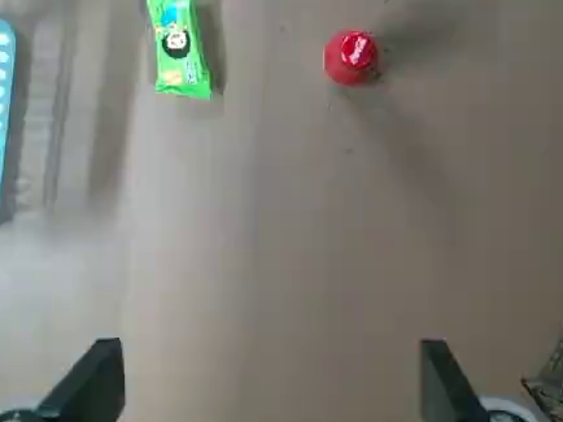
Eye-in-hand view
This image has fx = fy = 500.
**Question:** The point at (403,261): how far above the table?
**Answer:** Its height is 0.0 cm.

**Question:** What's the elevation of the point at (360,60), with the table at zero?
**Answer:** Its height is 13.9 cm.

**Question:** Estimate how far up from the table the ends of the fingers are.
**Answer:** The drop is 42.3 cm.

